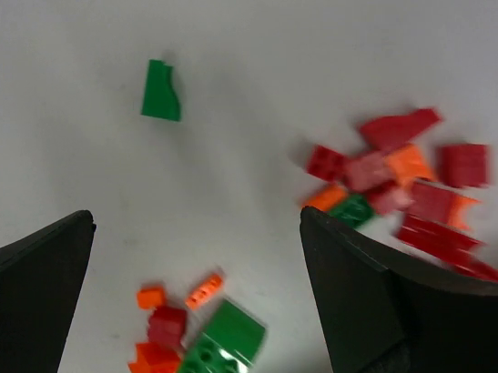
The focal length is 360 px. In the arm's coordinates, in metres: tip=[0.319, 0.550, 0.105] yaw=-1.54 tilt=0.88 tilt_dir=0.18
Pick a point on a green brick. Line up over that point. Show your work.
Green brick: at (355, 212)
Going straight down, the gripper lands at: (220, 201)
Gap right in the picture ≈ 0.074 m
Gap up in the picture ≈ -0.004 m
Picture right, in the arm's axes = (cos(yaw), sin(yaw)) = (cos(-1.54), sin(-1.54)) = (0.031, -1.000)
Picture up, in the arm's axes = (-sin(yaw), cos(yaw)) = (1.000, 0.031)
Move = gap right × picture right + gap up × picture up = 0.074 × (0.031, -1.000) + (-0.004) × (1.000, 0.031) = (-0.002, -0.074) m
Goal = tip + move = (0.319, 0.550) + (-0.002, -0.074) = (0.317, 0.476) m
Length of the move = √((-0.002)² + (-0.074)²) = 0.074 m
Lined up to begin with (within 0.02 m)? 0.074 ≥ 0.02, so no
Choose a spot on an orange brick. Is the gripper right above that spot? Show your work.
Orange brick: at (150, 297)
Going straight down, the gripper lands at: (220, 201)
Gap right in the picture ≈ -0.044 m
Gap up in the picture ≈ -0.059 m
Picture right, in the arm's axes = (cos(yaw), sin(yaw)) = (cos(-1.54), sin(-1.54)) = (0.031, -1.000)
Picture up, in the arm's axes = (-sin(yaw), cos(yaw)) = (1.000, 0.031)
Move = gap right × picture right + gap up × picture up = -0.044 × (0.031, -1.000) + (-0.059) × (1.000, 0.031) = (-0.060, 0.042) m
Goal = tip + move = (0.319, 0.550) + (-0.060, 0.042) = (0.259, 0.592) m
Length of the move = √((-0.060)² + 0.042²) = 0.073 m
Lined up (within 0.02 m)? 0.073 ≥ 0.02, so no
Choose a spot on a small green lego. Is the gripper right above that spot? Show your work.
Small green lego: at (161, 104)
Going straight down, the gripper lands at: (220, 201)
Gap right in the picture ≈ -0.030 m
Gap up in the picture ≈ 0.056 m
Picture right, in the arm's axes = (cos(yaw), sin(yaw)) = (cos(-1.54), sin(-1.54)) = (0.031, -1.000)
Picture up, in the arm's axes = (-sin(yaw), cos(yaw)) = (1.000, 0.031)
Move = gap right × picture right + gap up × picture up = -0.030 × (0.031, -1.000) + 0.056 × (1.000, 0.031) = (0.055, 0.032) m
Goal = tip + move = (0.319, 0.550) + (0.055, 0.032) = (0.374, 0.582) m
Length of the move = √(0.055² + 0.032²) = 0.064 m
Lined up (within 0.02 m)? 0.064 ≥ 0.02, so no
